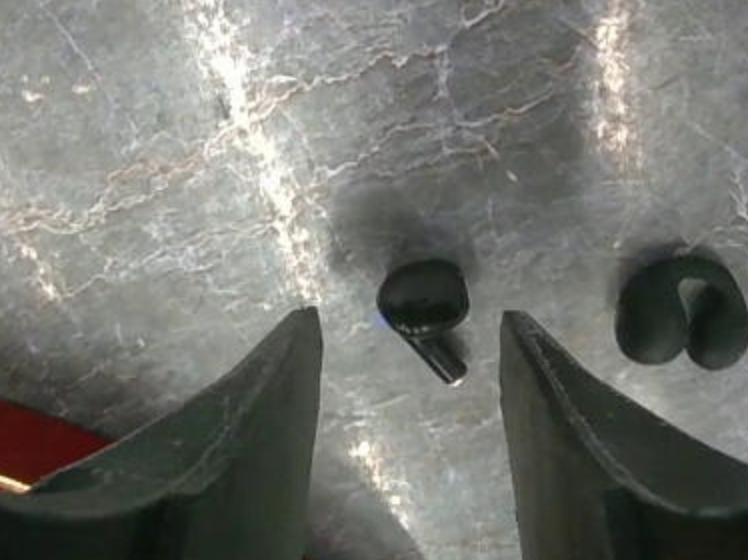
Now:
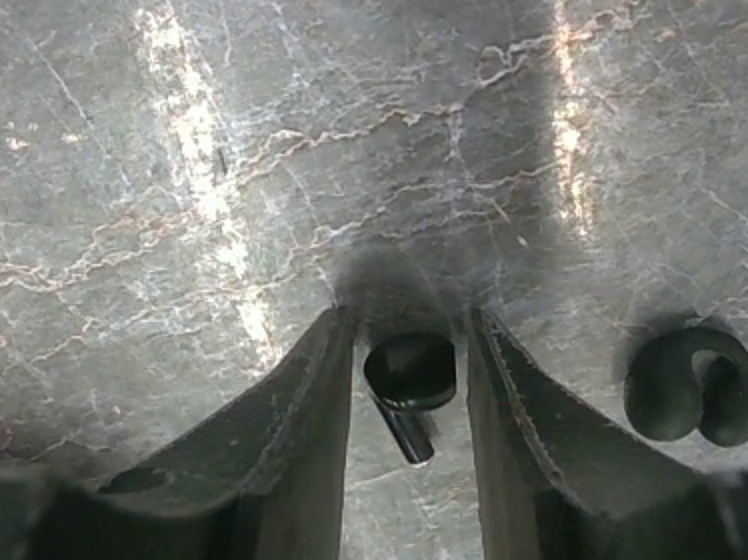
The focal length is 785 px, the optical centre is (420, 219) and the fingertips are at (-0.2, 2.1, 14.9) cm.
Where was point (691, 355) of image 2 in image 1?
[678, 283]
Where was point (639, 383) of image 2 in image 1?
[627, 309]
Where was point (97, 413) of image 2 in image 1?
[123, 345]
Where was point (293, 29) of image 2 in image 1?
out of view
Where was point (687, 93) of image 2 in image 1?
[668, 27]
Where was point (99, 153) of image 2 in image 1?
[107, 102]
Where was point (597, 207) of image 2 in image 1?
[583, 141]
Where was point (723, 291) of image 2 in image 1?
[710, 220]
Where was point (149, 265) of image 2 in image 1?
[161, 207]
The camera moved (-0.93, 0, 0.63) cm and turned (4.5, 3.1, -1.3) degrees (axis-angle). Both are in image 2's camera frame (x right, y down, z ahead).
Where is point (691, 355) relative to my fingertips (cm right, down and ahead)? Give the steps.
In image 1: (678, 283)
Lens distortion: small
Without the rotation = (678, 283) rotated by (-4.5, -3.1, 1.3) degrees = (632, 349)
Parallax in x = 632 − 691 = -59 px
Pixels from centre = 632 − 420 = 212 px
Depth = (focal length × move right − pixels from centre × move ahead) / parallax = (785 × (-0.93) − 212 × 0.63) / (-59) = (-730.05 − 133.56) / (-59) = -863.61 / (-59) = 14.6 cm
Right of the camera = (x − centre x) × depth / focal length = (691 − 420) × 14.6 / 785 = 5.0 cm
Down from the camera = (y − centre y) × depth / focal length = (355 − 219) × 14.6 / 785 = 2.5 cm
From the fingertips = (right, down, depth) − fingertips = (5.0, 2.5, 14.6) − (-0.2, 2.1, 14.9) = (5.2, 0.4, -0.3) cm
Would closing now pinch that exact spot? no
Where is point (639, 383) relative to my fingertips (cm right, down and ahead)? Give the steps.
In image 1: (627, 309)
Lens distortion: small
Without the rotation = (627, 309) rotated by (-4.5, -3.1, 1.3) degrees = (582, 375)
Parallax in x = 582 − 639 = -57 px
Pixels from centre = 582 − 420 = 162 px
Depth = (focal length × move right − pixels from centre × move ahead) / parallax = (785 × (-0.93) − 162 × 0.63) / (-57) = (-730.05 − 102.06) / (-57) = -832.11 / (-57) = 14.6 cm
Right of the camera = (x − centre x) × depth / focal length = (639 − 420) × 14.6 / 785 = 4.1 cm
Down from the camera = (y − centre y) × depth / focal length = (383 − 219) × 14.6 / 785 = 3.1 cm
From the fingertips = (right, down, depth) − fingertips = (4.1, 3.1, 14.6) − (-0.2, 2.1, 14.9) = (4.3, 1.0, -0.3) cm
Would closing now pinch that exact spot? maybe
